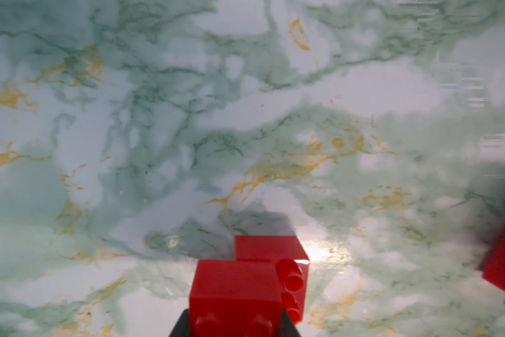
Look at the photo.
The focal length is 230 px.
Prompt: How much do the fingers need to go left or right to get in line with the lego at 235,302?
Response: 0.2 centimeters right, roughly.

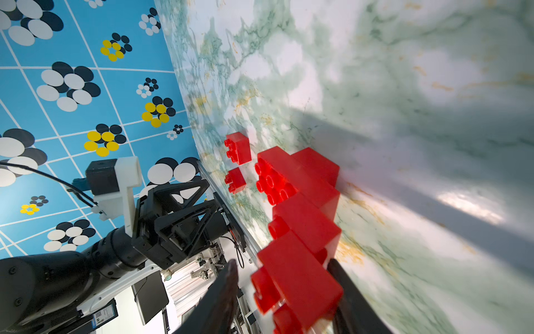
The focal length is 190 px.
Prompt: How much do the fingers need to go left or right to get in line with the lego brick at 236,142?
Response: 5.2 centimeters left, roughly.

